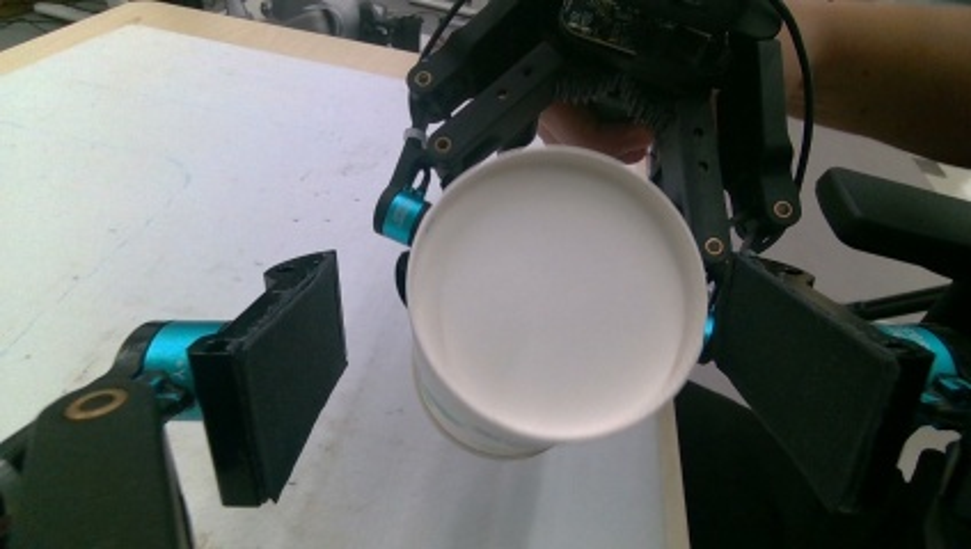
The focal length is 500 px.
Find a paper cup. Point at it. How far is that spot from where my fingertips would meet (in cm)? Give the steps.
Where the fingertips would meet: pixel (528, 306), depth ≈ 11.4 cm
Paper cup: pixel (557, 289), depth ≈ 9.1 cm
Ahead = object depth − fingertip depth = 9.1 − 11.4 = -2.3 cm
Right of the fingertips ≈ 0.4 cm
Down from the fingertips ≈ -0.5 cm
Distance = √(ahead² + right² + down²) = √((-2.3)² + 0.4² + (-0.5)²) = 2.4 cm
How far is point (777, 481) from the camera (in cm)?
33.5
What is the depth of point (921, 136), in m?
0.270
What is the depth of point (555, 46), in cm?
15.2
